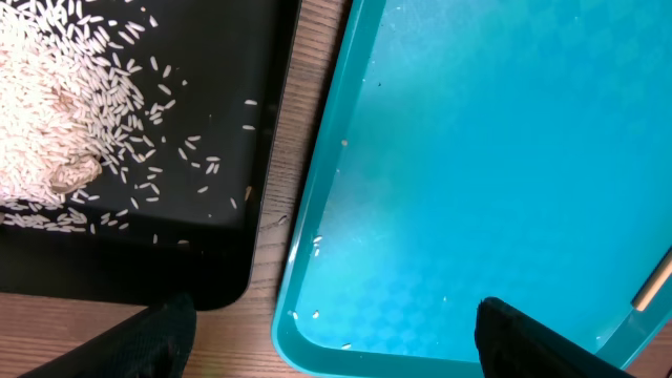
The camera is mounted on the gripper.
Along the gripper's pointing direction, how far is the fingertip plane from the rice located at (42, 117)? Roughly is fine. 9 cm
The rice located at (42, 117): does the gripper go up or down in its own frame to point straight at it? up
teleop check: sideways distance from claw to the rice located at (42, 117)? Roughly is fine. left 14 cm
